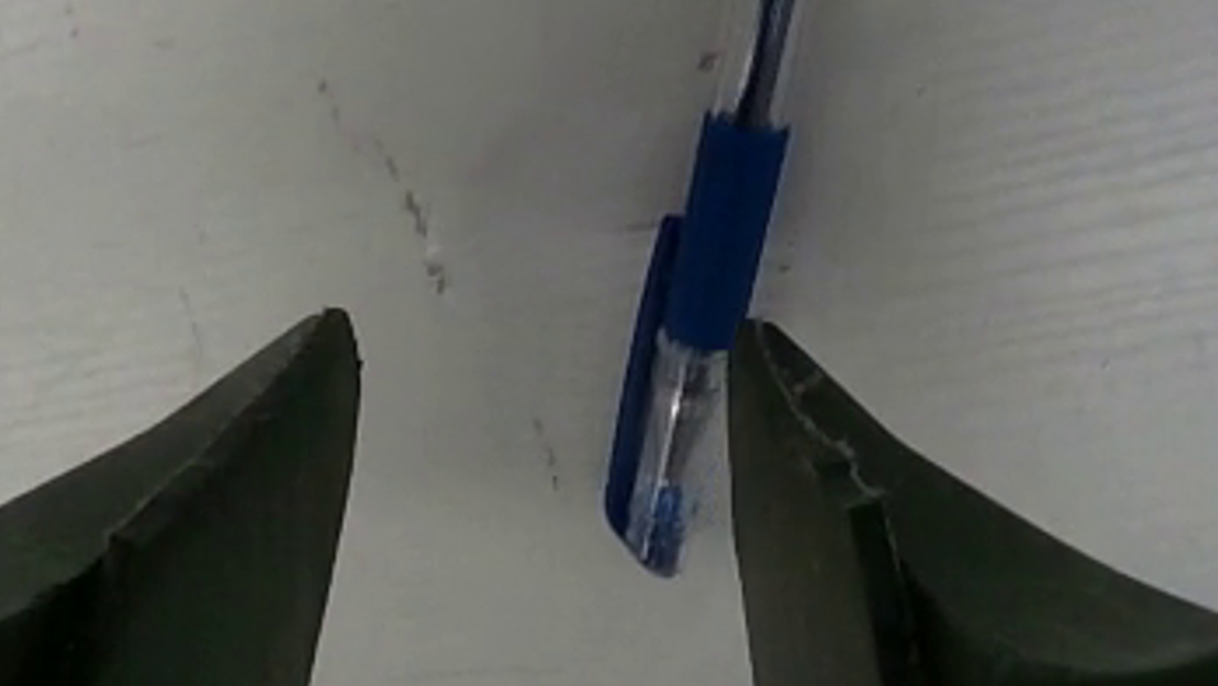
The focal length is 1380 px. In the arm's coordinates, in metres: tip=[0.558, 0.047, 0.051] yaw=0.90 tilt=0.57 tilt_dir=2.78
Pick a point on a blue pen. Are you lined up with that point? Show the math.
Blue pen: at (708, 250)
Spot straight below the gripper: (595, 248)
Offset right in the picture ≈ 0.015 m
Offset up in the picture ≈ 0.005 m
Picture right, in the arm's axes = (cos(yaw), sin(yaw)) = (cos(0.90), sin(0.90)) = (0.622, 0.783)
Picture up, in the arm's axes = (-sin(yaw), cos(yaw)) = (-0.783, 0.622)
Move = offset right × picture right + offset up × picture up = 0.015 × (0.622, 0.783) + 0.005 × (-0.783, 0.622) = (0.005, 0.015) m
Goal = tip + move = (0.558, 0.047) + (0.005, 0.015) = (0.563, 0.062) m
Length of the move = √(0.005² + 0.015²) = 0.016 m
Lined up (within 0.02 m)? 0.016 < 0.02, so yes
